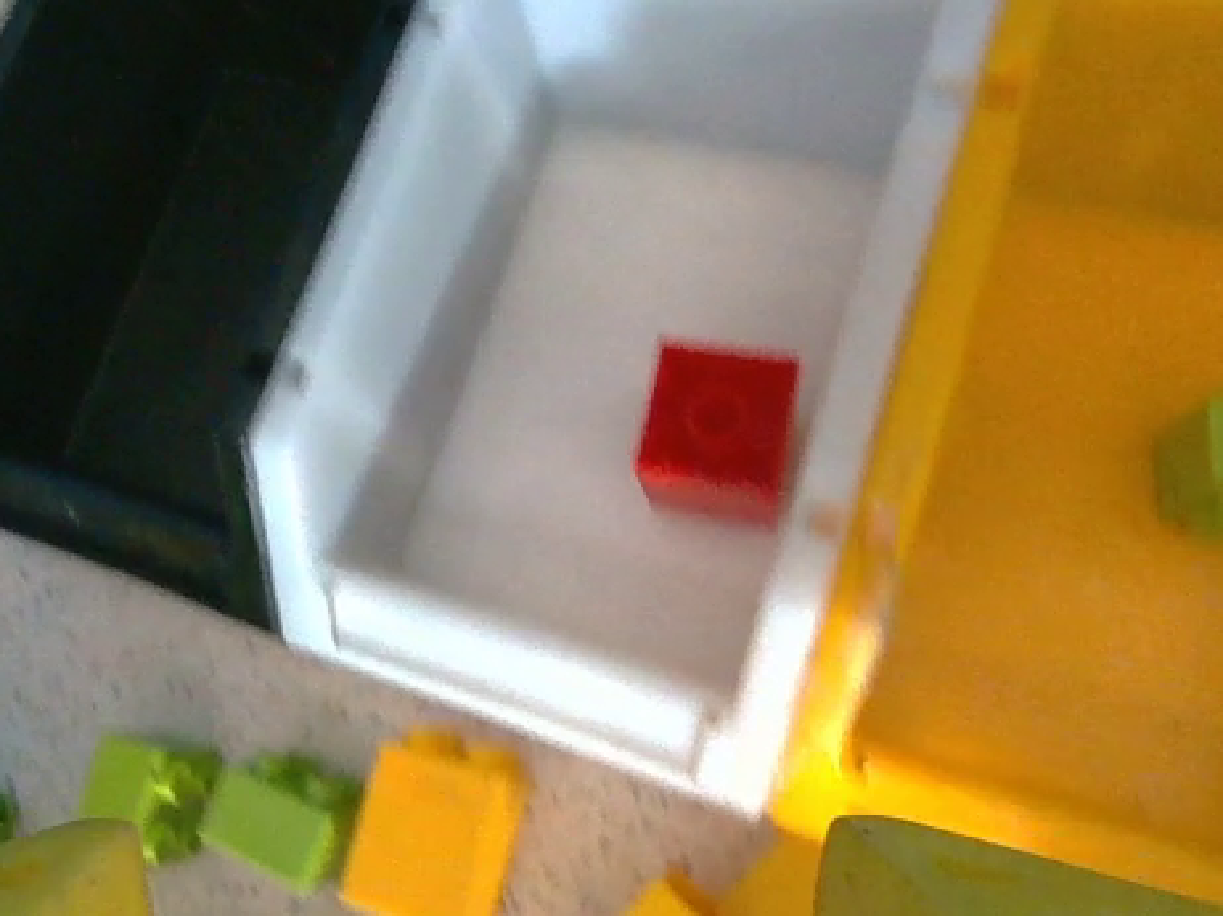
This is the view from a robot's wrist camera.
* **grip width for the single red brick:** 3.2 cm.
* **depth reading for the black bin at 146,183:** 33.1 cm.
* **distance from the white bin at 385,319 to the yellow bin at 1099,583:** 17.7 cm.
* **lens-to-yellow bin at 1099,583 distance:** 23.7 cm.
